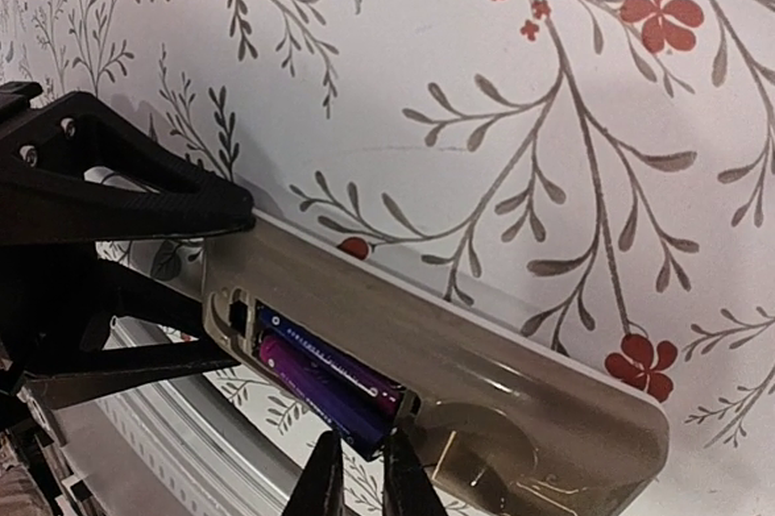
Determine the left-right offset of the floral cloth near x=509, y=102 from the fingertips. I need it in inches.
right: 1.2
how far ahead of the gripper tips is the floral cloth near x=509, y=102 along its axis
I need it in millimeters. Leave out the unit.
26
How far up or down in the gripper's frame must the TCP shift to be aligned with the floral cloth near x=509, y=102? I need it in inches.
up: 2.8
